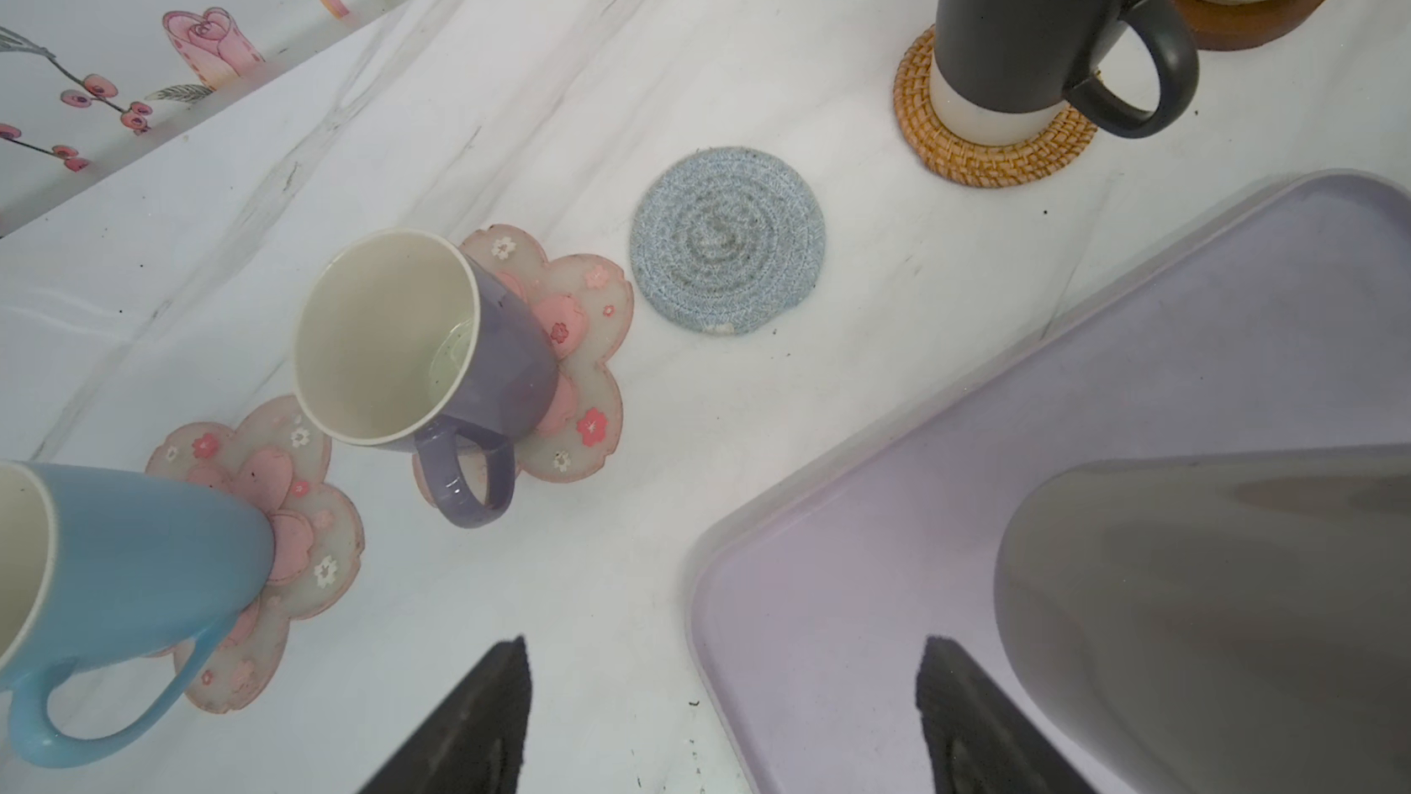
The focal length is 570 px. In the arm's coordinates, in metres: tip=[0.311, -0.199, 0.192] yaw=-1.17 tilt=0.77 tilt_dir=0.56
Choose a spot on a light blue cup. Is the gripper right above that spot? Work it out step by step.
Light blue cup: at (101, 571)
Where the gripper would land: (782, 582)
Error right in the picture ≈ -0.265 m
Error up in the picture ≈ 0.007 m
Picture right, in the arm's axes = (cos(yaw), sin(yaw)) = (cos(-1.17), sin(-1.17)) = (0.390, -0.921)
Picture up, in the arm's axes = (-sin(yaw), cos(yaw)) = (0.921, 0.390)
Move = error right × picture right + error up × picture up = -0.265 × (0.390, -0.921) + 0.007 × (0.921, 0.390) = (-0.097, 0.247) m
Target = tip + move = (0.311, -0.199) + (-0.097, 0.247) = (0.214, 0.048) m
Distance to move = √((-0.097)² + 0.247²) = 0.265 m
Lined up (within 0.02 m)? 0.265 ≥ 0.02, so no
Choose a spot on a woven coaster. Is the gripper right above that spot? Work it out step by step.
Woven coaster: at (985, 151)
Where the gripper would land: (782, 582)
Error right in the picture ≈ 0.114 m
Error up in the picture ≈ 0.204 m
Picture right, in the arm's axes = (cos(yaw), sin(yaw)) = (cos(-1.17), sin(-1.17)) = (0.390, -0.921)
Picture up, in the arm's axes = (-sin(yaw), cos(yaw)) = (0.921, 0.390)
Move = error right × picture right + error up × picture up = 0.114 × (0.390, -0.921) + 0.204 × (0.921, 0.390) = (0.232, -0.025) m
Target = tip + move = (0.311, -0.199) + (0.232, -0.025) = (0.543, -0.224) m
Distance to move = √(0.232² + (-0.025)²) = 0.233 m
Lined up (within 0.02 m)? 0.233 ≥ 0.02, so no
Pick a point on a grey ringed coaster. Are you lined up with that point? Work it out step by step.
Grey ringed coaster: at (726, 237)
Where the gripper would land: (782, 582)
Error right in the picture ≈ -0.026 m
Error up in the picture ≈ 0.166 m
Picture right, in the arm's axes = (cos(yaw), sin(yaw)) = (cos(-1.17), sin(-1.17)) = (0.390, -0.921)
Picture up, in the arm's axes = (-sin(yaw), cos(yaw)) = (0.921, 0.390)
Move = error right × picture right + error up × picture up = -0.026 × (0.390, -0.921) + 0.166 × (0.921, 0.390) = (0.143, 0.089) m
Target = tip + move = (0.311, -0.199) + (0.143, 0.089) = (0.454, -0.110) m
Distance to move = √(0.143² + 0.089²) = 0.168 m
Lined up (within 0.02 m)? 0.168 ≥ 0.02, so no
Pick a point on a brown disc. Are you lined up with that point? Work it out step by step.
Brown disc: at (1256, 22)
Where the gripper would land: (782, 582)
Error right in the picture ≈ 0.251 m
Error up in the picture ≈ 0.256 m
Picture right, in the arm's axes = (cos(yaw), sin(yaw)) = (cos(-1.17), sin(-1.17)) = (0.390, -0.921)
Picture up, in the arm's axes = (-sin(yaw), cos(yaw)) = (0.921, 0.390)
Move = error right × picture right + error up × picture up = 0.251 × (0.390, -0.921) + 0.256 × (0.921, 0.390) = (0.334, -0.131) m
Target = tip + move = (0.311, -0.199) + (0.334, -0.131) = (0.645, -0.330) m
Distance to move = √(0.334² + (-0.131)²) = 0.359 m
Lined up (within 0.02 m)? 0.359 ≥ 0.02, so no
